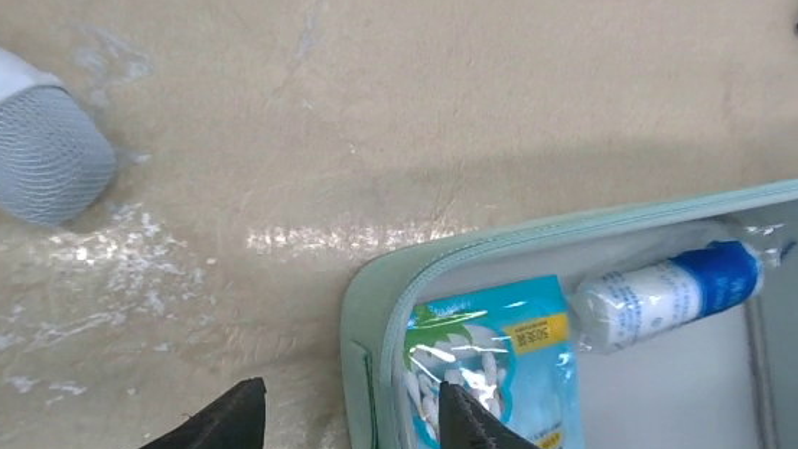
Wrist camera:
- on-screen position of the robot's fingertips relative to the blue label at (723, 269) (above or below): below
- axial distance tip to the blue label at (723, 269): 3.7 in
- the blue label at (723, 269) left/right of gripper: right
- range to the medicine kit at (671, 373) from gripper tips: 8.0 in
